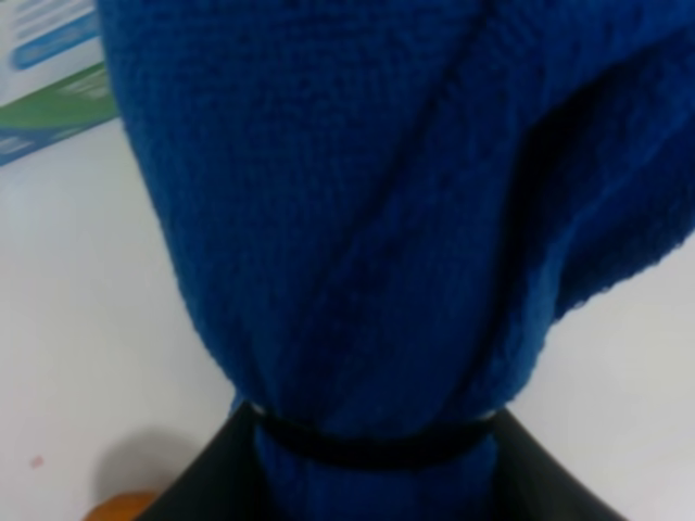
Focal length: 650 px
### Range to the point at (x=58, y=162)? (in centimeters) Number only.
32.2

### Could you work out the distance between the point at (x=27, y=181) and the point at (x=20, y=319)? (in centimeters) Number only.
7.0

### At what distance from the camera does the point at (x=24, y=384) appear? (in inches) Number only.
13.4

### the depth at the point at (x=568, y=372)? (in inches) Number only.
9.8

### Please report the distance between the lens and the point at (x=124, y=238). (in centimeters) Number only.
31.3

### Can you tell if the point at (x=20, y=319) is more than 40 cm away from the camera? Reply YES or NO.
NO.

